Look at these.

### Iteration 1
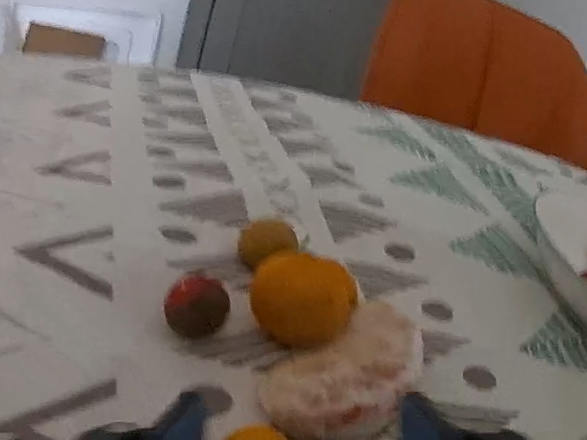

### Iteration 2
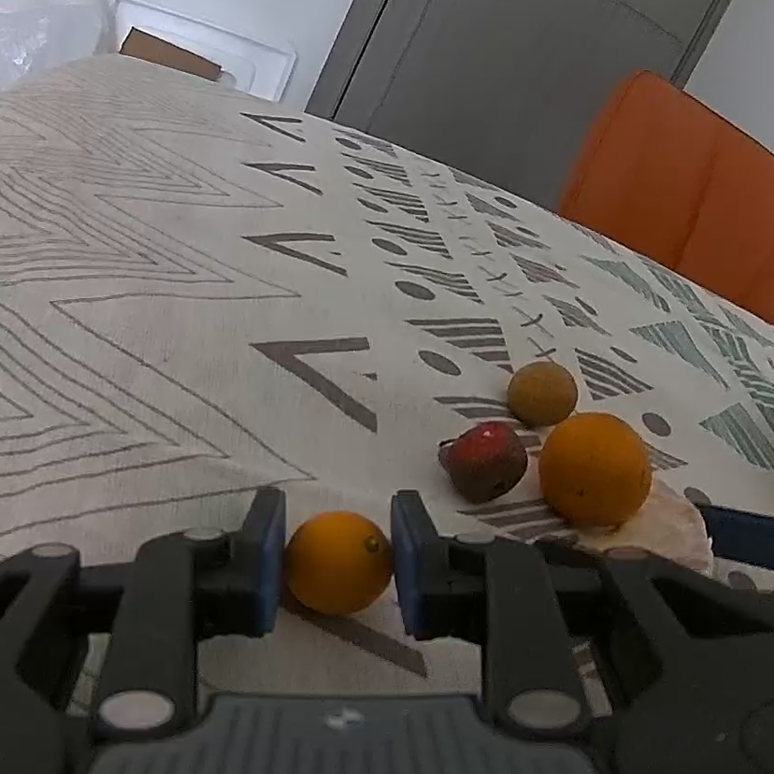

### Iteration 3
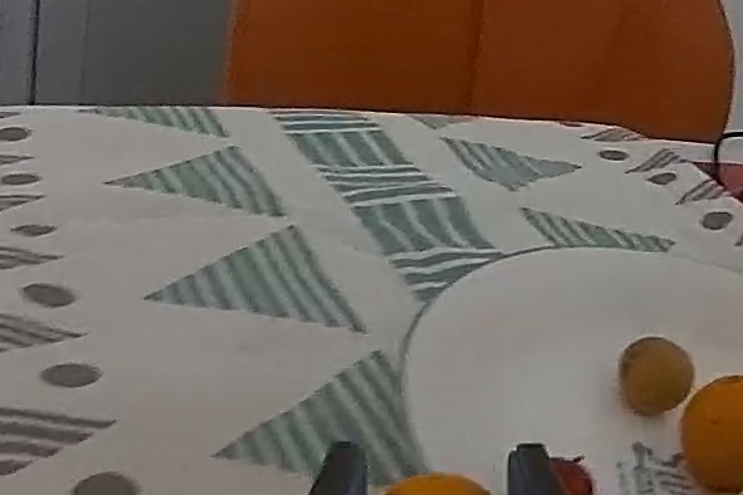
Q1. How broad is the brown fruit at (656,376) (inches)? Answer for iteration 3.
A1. 1.1 inches

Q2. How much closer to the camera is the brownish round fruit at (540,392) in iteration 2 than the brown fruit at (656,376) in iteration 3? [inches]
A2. 2.5 inches

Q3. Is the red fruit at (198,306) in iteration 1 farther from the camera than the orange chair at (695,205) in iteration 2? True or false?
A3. False

